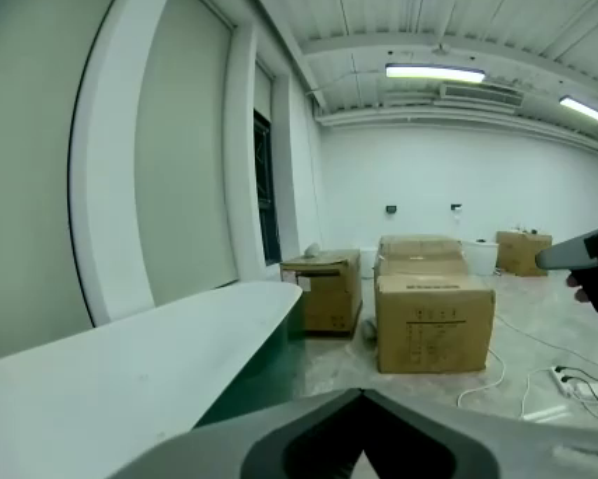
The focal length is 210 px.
camera to the surface at <221, 156> distance pls
Tell me briefly. Answer: It's roughly 1.51 metres from the lens.
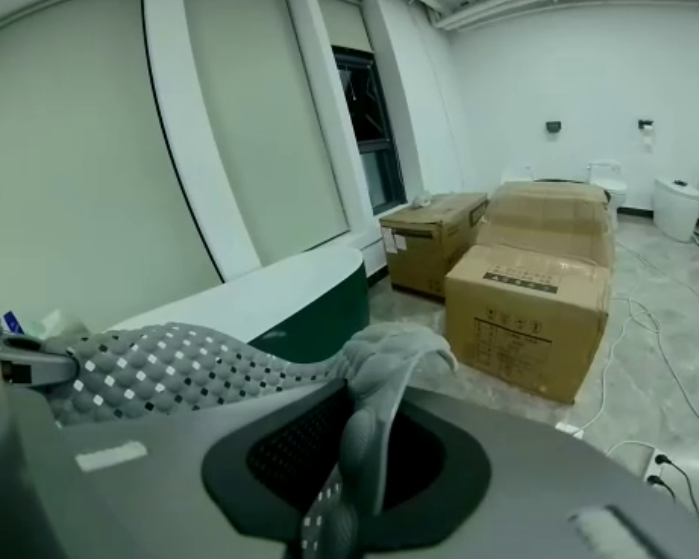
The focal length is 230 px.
camera to the surface at <422, 323> distance pls
Tell me briefly. Answer: It's roughly 1.25 metres from the lens.
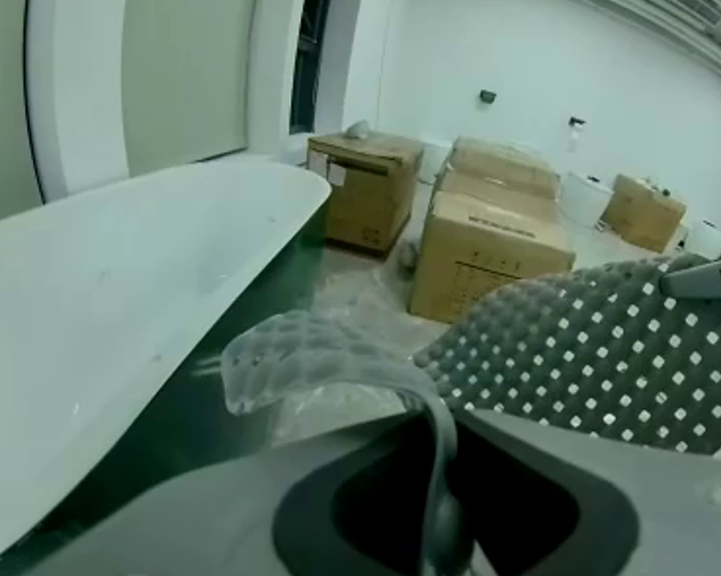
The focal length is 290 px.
camera to the surface at <684, 143> distance pls
Tell me briefly. Answer: It's roughly 1.85 metres from the lens.
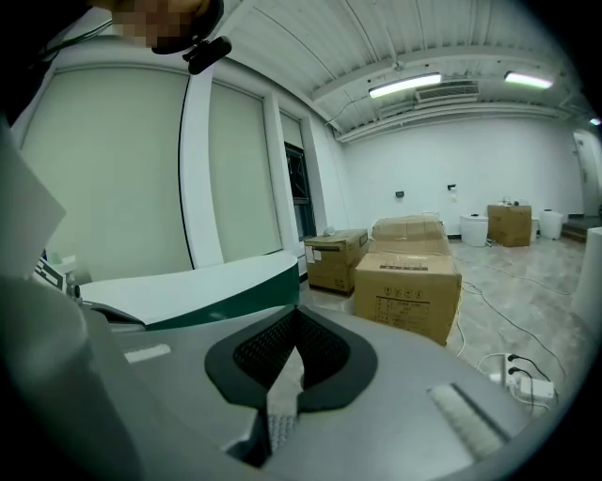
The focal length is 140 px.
camera to the surface at <424, 185> distance pls
Tell me briefly. Answer: It's roughly 2.08 metres from the lens.
